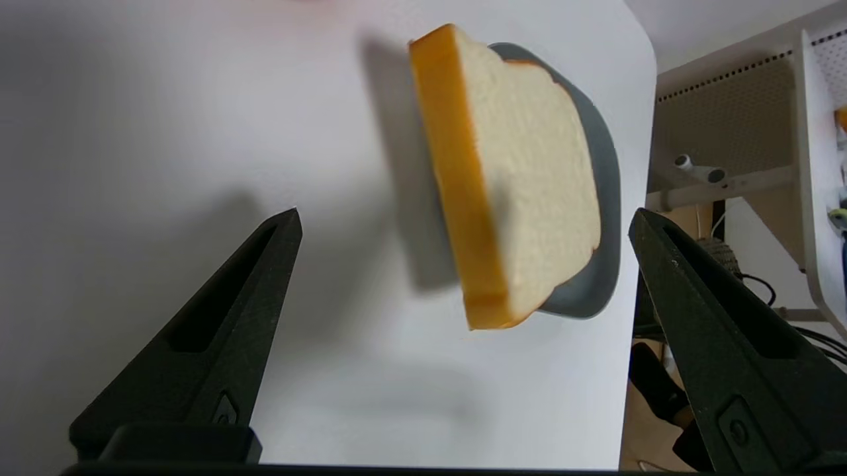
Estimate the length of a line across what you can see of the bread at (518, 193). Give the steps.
Actual size ≈ 10.3 cm
Edges: (485, 44), (543, 302)
Size in pixels = √((543 − 485)² + (302 − 44)²) = 264 px
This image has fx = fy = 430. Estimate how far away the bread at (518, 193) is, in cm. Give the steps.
Distance from the camera = focal length × actual size ÷ size in pixels = 430 × 10.3 ÷ 264 = 16.8 cm
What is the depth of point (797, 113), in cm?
85.9
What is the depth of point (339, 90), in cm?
18.3
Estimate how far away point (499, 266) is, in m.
0.154
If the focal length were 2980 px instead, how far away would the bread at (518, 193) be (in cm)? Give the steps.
Distance from the camera = focal length × actual size ÷ size in pixels = 2980 × 10.3 ÷ 264 = 116.3 cm
